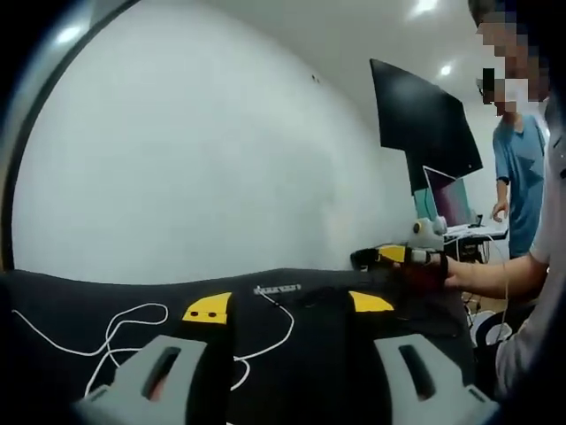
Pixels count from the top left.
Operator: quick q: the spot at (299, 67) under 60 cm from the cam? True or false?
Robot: false
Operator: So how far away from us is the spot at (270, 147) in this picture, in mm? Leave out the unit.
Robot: 882
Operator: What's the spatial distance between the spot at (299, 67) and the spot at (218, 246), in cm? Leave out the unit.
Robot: 152.4
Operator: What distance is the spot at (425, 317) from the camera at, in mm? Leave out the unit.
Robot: 189
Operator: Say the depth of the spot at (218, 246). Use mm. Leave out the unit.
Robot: 632
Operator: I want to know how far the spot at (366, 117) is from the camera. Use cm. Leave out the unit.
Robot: 227.6
